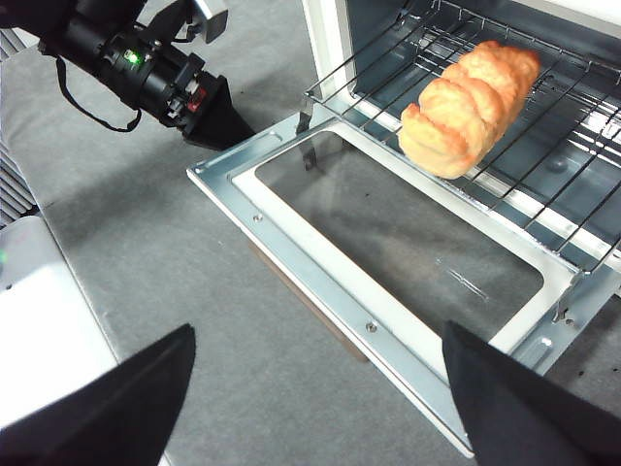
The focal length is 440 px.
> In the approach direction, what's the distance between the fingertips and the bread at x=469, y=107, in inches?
Something like 7 inches.
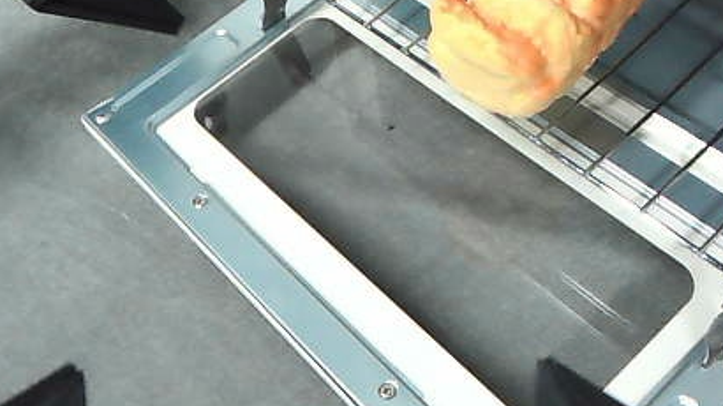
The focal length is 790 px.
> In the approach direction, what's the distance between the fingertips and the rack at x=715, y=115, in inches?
Something like 9 inches.
